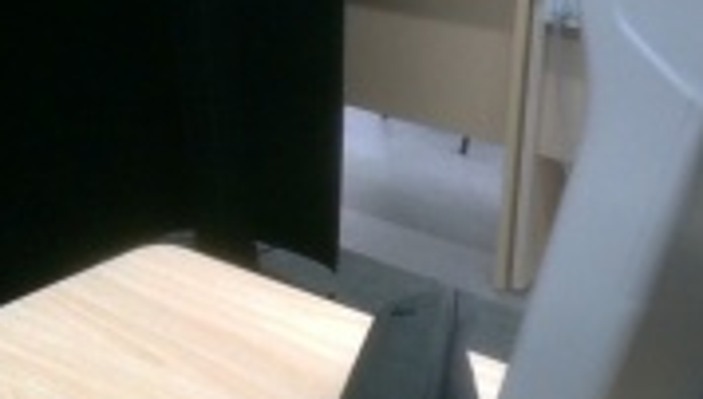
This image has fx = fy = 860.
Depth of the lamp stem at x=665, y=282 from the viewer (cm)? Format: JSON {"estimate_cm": 6.1}
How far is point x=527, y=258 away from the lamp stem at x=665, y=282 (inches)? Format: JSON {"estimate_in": 71.3}
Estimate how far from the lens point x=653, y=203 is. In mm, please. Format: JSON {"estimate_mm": 58}
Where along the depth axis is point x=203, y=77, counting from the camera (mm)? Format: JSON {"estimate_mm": 1252}
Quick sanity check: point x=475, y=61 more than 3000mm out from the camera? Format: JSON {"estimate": false}
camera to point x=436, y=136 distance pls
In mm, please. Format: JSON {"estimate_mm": 2793}
